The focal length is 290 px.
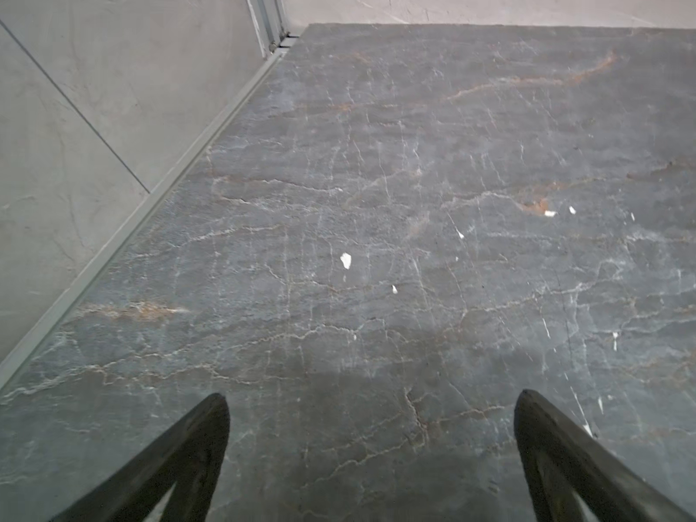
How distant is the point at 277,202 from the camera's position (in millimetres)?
221

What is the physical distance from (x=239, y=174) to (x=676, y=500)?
29.9 centimetres

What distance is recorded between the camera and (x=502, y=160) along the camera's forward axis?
212 millimetres

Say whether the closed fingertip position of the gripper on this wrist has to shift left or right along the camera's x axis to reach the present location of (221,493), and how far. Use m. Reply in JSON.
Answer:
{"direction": "left", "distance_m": 0.059}

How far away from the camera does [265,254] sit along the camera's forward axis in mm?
196

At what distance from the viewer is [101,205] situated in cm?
26.6

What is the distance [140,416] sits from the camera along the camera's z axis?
152 millimetres

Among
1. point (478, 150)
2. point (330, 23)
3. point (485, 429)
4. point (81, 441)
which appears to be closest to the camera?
point (485, 429)

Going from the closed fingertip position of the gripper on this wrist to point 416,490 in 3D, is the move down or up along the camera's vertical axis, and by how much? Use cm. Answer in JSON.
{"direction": "down", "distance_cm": 3.7}

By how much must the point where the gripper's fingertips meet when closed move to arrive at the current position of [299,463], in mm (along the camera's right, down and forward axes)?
(-28, 33, 34)

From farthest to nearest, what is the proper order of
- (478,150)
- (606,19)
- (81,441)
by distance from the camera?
(606,19), (478,150), (81,441)

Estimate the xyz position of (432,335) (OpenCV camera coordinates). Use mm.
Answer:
(44, 36, 149)

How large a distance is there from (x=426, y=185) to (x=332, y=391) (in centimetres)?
14.4

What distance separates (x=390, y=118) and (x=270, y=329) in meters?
0.201

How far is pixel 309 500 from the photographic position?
122mm

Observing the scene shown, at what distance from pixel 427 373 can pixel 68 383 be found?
18.7 centimetres

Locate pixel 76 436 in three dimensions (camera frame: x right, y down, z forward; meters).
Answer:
(-0.128, 0.078, 0.152)

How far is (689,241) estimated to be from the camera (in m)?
0.154

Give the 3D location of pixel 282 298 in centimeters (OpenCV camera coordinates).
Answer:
(-3.7, 2.0, 17.5)

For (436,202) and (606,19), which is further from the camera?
(606,19)

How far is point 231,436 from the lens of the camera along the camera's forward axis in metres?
0.140

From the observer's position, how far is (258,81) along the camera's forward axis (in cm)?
34.6

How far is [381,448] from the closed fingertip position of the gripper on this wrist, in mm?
42

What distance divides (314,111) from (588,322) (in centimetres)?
27.1

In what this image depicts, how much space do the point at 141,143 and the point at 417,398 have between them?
31.7cm

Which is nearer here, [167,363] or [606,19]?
[167,363]
